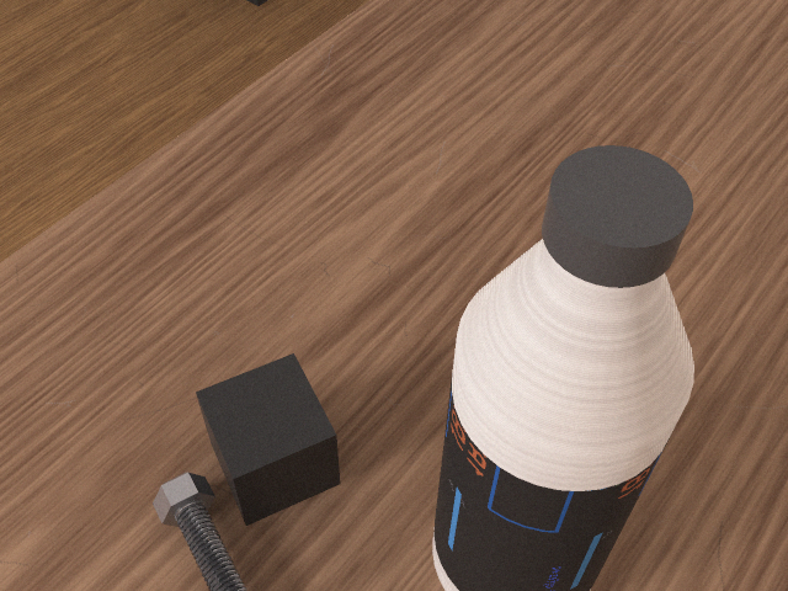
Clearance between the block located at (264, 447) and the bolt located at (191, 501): 0.7 cm
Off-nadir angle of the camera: 38 deg
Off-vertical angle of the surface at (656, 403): 25 deg
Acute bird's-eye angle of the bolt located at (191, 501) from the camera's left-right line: 59 deg
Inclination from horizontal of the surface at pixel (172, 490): 1 deg
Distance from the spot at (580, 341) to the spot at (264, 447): 15.5 cm
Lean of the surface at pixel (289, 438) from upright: 90 deg
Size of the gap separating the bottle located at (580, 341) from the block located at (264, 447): 4.1 cm
